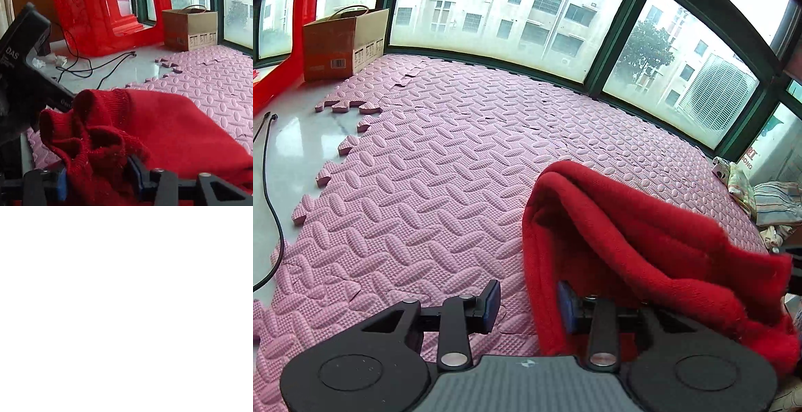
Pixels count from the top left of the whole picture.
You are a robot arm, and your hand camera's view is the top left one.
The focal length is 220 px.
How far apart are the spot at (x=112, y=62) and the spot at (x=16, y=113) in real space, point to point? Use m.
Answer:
Best guess: 0.503 m.
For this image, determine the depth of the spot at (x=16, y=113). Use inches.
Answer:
Looks like 8.7 in.
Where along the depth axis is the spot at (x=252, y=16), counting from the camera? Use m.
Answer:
It's roughly 0.649 m from the lens.
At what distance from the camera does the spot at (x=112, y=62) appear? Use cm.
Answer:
It's 69.8 cm away.
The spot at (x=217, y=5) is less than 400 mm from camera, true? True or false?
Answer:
false
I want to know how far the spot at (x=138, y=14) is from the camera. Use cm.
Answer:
Roughly 128.8 cm from the viewpoint.
